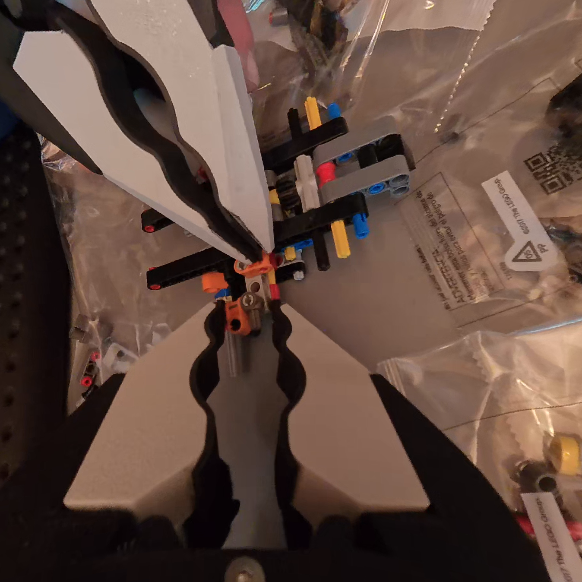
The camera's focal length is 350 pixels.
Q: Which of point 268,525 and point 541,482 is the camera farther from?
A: point 268,525
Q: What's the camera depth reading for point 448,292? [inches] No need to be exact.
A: 6 inches
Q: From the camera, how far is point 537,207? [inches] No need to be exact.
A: 5 inches
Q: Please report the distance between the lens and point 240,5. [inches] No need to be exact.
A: 6 inches
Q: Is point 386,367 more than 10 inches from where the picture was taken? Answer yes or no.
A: no
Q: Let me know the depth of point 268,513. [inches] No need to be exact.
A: 5 inches
